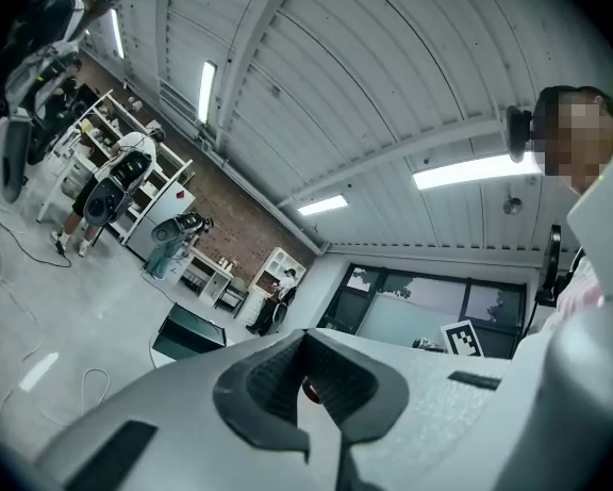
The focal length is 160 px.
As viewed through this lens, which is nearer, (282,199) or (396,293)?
(396,293)

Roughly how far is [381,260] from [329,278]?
1375mm

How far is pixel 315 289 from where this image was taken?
13.513 feet

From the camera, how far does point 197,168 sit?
3150 mm

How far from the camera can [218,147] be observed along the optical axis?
305.1 centimetres

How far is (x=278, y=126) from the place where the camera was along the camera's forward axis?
7.113 feet

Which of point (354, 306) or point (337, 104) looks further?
point (354, 306)

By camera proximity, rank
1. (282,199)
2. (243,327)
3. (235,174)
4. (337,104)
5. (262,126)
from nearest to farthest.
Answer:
(337,104)
(262,126)
(243,327)
(235,174)
(282,199)

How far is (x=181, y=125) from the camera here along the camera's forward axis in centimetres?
268.9

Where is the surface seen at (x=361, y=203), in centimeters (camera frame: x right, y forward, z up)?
(95.7, 270.4, 72.9)

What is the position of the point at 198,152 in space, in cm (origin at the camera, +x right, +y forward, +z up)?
(-257.4, 313.4, 224.9)

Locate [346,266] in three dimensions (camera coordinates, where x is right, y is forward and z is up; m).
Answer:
(1.050, 4.144, -0.558)

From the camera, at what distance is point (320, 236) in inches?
184.22

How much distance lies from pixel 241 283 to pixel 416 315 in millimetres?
3740

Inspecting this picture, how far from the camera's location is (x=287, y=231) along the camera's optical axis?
4.467 metres

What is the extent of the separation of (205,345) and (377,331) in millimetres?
3142

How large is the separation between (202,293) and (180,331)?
2969 mm

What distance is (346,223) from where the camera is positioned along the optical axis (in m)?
3.422

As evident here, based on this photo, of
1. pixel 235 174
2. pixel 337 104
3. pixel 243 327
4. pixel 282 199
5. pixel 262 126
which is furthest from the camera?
pixel 282 199

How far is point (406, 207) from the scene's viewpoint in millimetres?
2198

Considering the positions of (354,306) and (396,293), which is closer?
(396,293)

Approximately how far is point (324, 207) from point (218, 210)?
2.488 meters

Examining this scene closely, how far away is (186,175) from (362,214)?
384.8cm
